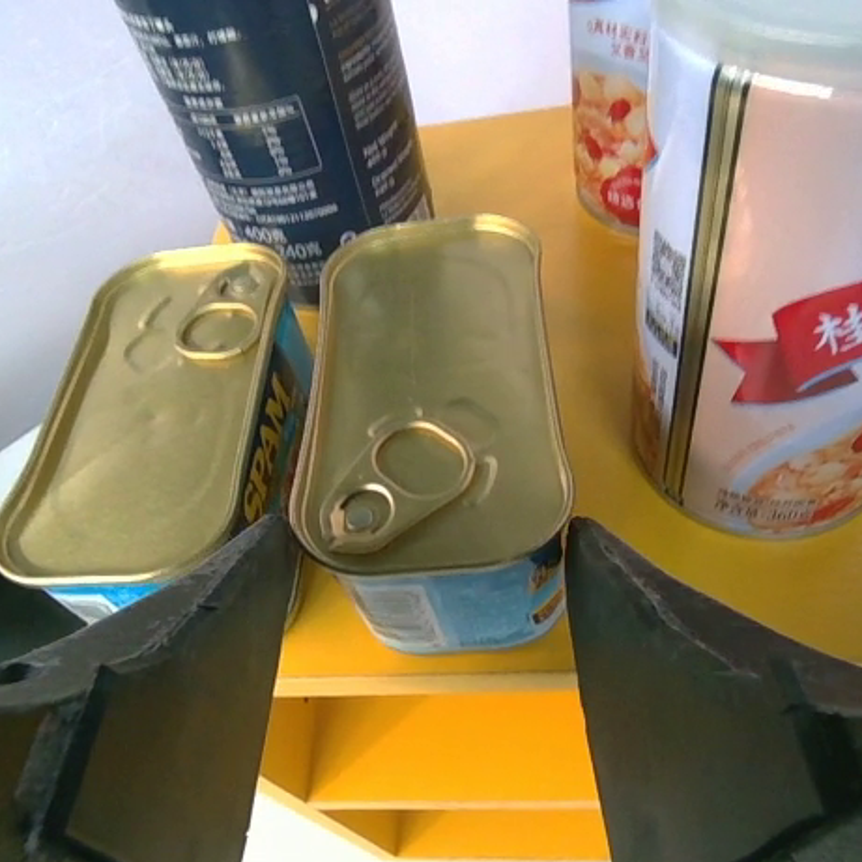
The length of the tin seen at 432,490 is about 107 mm.
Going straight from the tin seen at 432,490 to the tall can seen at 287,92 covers 118 mm.
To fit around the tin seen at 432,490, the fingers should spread 53 mm.
